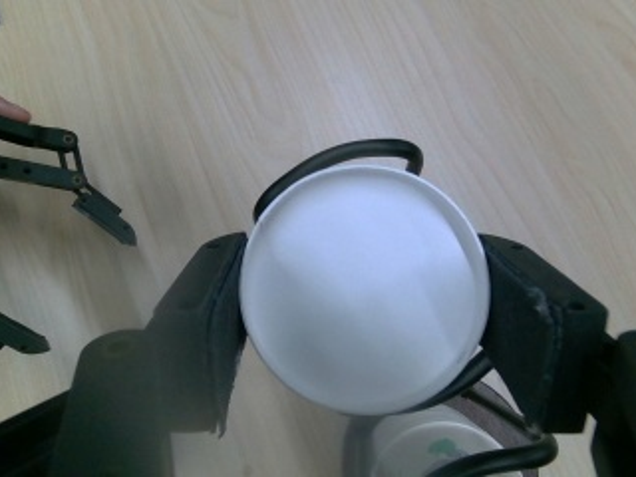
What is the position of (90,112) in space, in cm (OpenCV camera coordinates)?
(-16.4, -9.1, 31.1)

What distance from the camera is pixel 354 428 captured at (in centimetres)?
25.4

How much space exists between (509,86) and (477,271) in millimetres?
251

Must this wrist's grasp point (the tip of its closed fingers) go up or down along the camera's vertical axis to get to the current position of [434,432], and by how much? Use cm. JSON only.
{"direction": "down", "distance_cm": 7.9}

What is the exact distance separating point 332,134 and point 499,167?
0.369 ft

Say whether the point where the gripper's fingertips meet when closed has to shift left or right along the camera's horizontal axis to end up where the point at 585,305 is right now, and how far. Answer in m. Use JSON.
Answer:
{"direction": "right", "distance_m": 0.034}

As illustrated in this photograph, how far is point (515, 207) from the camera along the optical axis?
0.276 metres

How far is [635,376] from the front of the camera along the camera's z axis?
0.060m

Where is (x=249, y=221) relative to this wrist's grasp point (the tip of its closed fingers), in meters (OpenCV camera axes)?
(-0.055, -0.017, 0.174)

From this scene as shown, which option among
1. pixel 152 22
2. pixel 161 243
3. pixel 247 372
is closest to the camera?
pixel 247 372

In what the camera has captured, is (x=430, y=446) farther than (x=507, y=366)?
Yes

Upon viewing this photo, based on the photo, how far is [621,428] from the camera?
0.063m

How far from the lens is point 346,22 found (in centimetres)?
31.1

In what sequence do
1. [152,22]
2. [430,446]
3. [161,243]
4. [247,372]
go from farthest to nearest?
[152,22], [161,243], [247,372], [430,446]

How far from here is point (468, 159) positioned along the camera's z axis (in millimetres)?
284

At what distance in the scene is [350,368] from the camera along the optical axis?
8.5cm

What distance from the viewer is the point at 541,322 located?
73 mm

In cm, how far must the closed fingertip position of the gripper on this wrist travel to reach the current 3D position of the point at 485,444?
12.7

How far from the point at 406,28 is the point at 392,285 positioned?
0.274 metres

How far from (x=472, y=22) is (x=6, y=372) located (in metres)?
0.393

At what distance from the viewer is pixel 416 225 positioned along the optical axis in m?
0.090

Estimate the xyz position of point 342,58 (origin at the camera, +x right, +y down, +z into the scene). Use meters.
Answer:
(0.018, -0.128, 0.305)

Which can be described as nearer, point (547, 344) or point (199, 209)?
point (547, 344)

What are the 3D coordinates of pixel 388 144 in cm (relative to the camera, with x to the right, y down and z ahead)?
(2.5, -3.4, 15.5)

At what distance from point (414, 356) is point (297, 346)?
23 mm

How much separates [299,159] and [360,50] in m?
0.092

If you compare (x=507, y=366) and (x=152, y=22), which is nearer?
(x=507, y=366)
